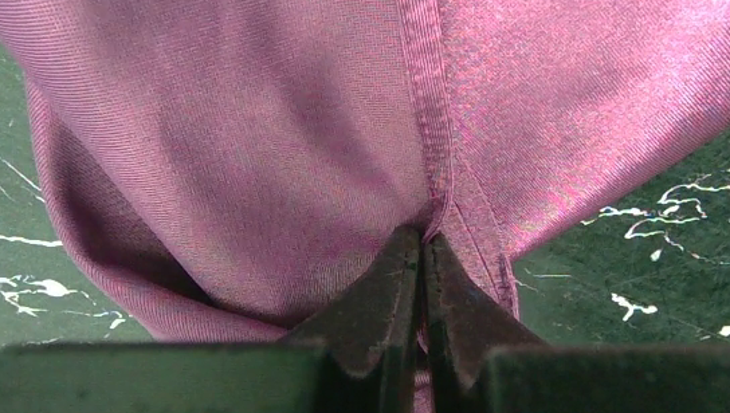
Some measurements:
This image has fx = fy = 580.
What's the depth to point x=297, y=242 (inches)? approx. 5.4 in
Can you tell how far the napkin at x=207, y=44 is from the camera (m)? approx. 0.116 m
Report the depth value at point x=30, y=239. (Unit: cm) approx. 16.1 cm
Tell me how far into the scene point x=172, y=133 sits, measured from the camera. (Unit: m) approx. 0.120 m
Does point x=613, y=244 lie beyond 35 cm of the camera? no
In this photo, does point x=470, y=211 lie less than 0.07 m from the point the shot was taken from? no
